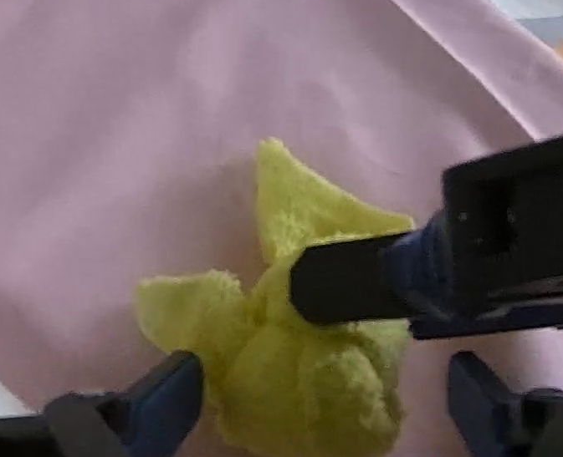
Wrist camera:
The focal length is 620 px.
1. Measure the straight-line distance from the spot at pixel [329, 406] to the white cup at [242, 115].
There isn't a white cup in this view.
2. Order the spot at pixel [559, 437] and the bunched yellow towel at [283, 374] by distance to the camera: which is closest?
The spot at pixel [559, 437].
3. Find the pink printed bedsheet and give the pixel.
[133, 48]
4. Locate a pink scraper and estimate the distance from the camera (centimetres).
I don't see any pink scraper in this image.
